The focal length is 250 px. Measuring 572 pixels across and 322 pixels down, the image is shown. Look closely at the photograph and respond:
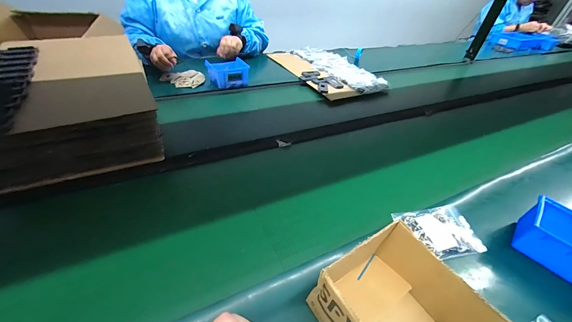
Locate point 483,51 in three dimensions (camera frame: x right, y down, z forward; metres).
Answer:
(1.586, -0.879, 1.974)

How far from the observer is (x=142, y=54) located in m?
0.84

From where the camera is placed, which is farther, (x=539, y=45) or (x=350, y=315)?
(x=539, y=45)

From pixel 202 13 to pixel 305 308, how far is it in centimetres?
113.9

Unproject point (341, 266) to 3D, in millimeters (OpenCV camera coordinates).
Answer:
(89, 168, 394)

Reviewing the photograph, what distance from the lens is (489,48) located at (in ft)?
6.33

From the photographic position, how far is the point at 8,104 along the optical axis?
465 millimetres

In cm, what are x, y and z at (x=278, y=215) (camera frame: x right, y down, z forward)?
(-1.4, 10.4, 47.0)

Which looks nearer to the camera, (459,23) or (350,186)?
(350,186)

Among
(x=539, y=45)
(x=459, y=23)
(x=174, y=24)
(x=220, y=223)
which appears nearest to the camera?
(x=220, y=223)

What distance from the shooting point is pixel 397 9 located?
85.34 inches

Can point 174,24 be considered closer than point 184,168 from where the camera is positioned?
No

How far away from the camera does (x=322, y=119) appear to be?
74.9cm

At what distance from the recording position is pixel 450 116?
0.89 m

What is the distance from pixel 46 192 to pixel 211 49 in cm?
84.7

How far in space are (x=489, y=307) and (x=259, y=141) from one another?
19.91 inches

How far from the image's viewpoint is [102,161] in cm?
48.2

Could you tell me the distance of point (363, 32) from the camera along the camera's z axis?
89.03 inches

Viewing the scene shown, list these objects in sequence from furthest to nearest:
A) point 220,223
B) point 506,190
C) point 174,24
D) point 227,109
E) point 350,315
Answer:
1. point 174,24
2. point 227,109
3. point 506,190
4. point 220,223
5. point 350,315

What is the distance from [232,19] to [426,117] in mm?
894

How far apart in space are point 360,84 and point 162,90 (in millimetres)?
738

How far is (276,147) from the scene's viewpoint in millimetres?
637

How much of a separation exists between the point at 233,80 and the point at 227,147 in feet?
1.20
